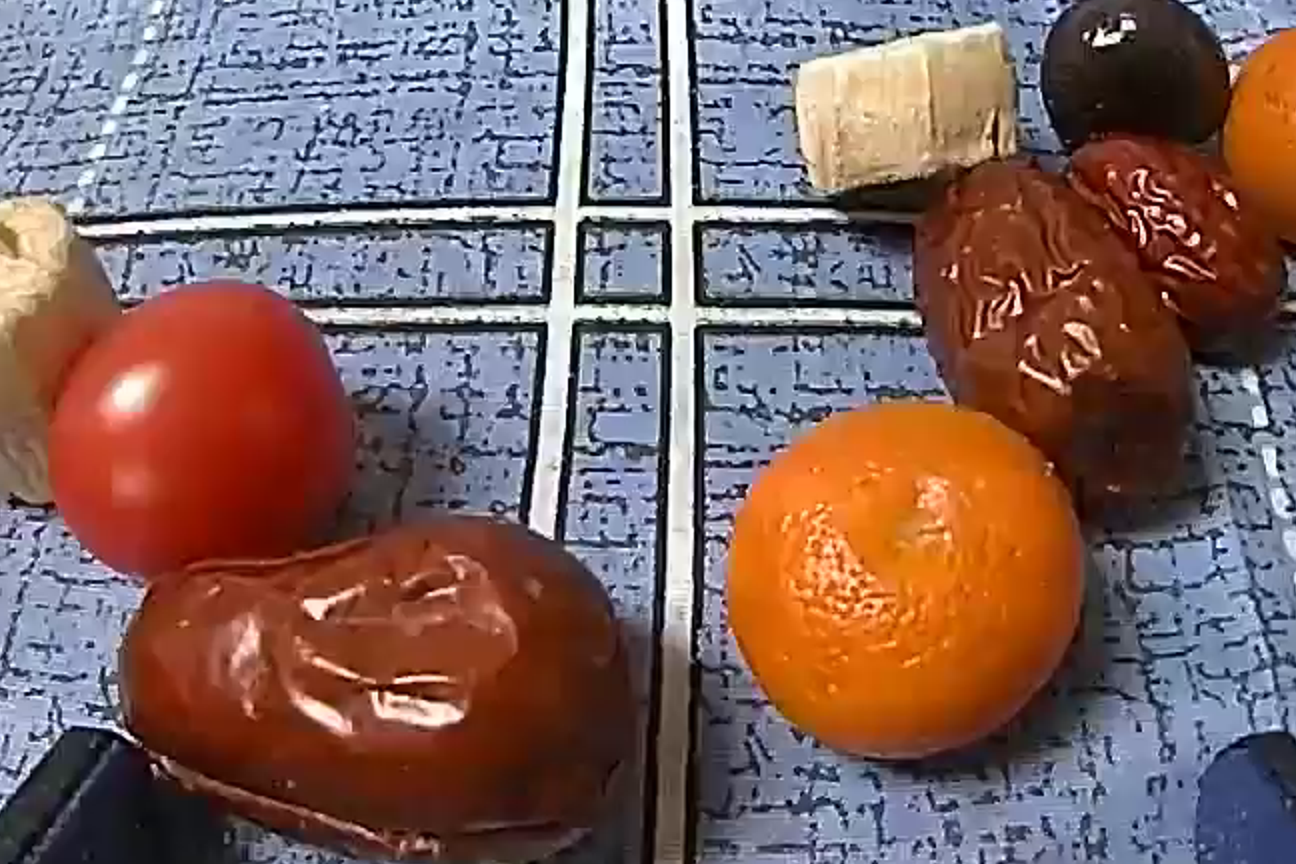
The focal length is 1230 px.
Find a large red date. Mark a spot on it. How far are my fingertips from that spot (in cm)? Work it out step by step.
Where the fingertips would meet: at (679, 702), depth ≈ 13.1 cm
Large red date: at (385, 693), depth ≈ 9.2 cm
Ahead = object depth - fingertip depth = 9.2 - 13.1 = -3.9 cm
Right of the fingertips ≈ -2.3 cm
Down from the fingertips ≈ -1.1 cm
Distance = √(ahead² + right² + down²) = √((-3.9)² + (-2.3)² + (-1.1)²) = 4.7 cm
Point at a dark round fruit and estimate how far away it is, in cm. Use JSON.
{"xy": [1135, 63], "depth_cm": 15.1}
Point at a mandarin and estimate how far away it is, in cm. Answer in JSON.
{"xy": [905, 579], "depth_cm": 10.1}
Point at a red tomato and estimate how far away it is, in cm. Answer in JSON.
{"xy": [201, 423], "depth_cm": 11.0}
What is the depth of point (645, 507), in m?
0.13
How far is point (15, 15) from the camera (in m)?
0.19
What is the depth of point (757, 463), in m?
0.14
